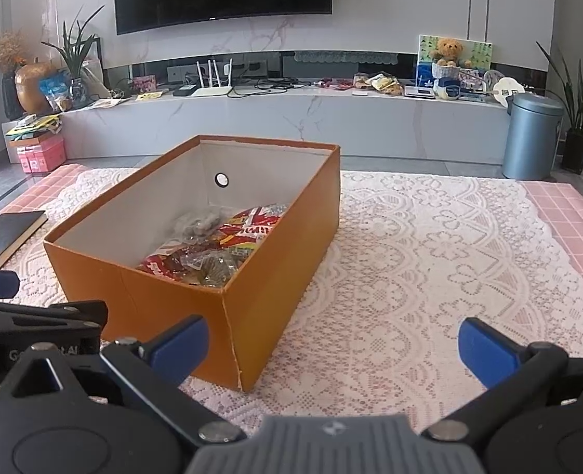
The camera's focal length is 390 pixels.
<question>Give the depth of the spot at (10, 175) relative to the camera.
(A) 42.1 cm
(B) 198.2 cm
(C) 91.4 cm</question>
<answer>(B) 198.2 cm</answer>
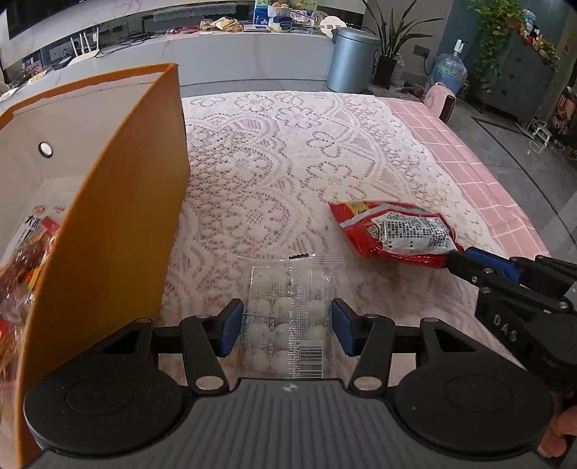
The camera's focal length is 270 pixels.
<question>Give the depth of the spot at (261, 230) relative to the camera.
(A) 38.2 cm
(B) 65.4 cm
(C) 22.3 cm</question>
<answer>(C) 22.3 cm</answer>
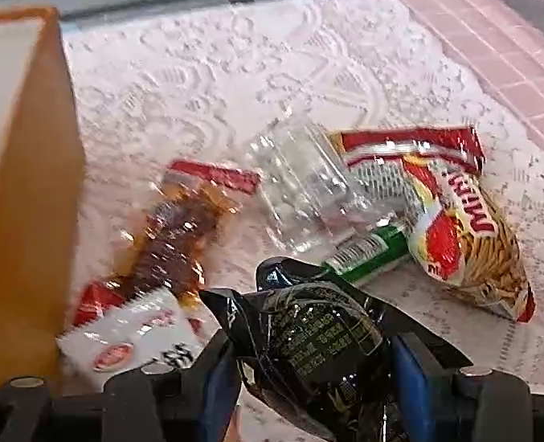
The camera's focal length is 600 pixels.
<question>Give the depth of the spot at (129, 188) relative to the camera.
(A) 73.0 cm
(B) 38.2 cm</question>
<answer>(B) 38.2 cm</answer>
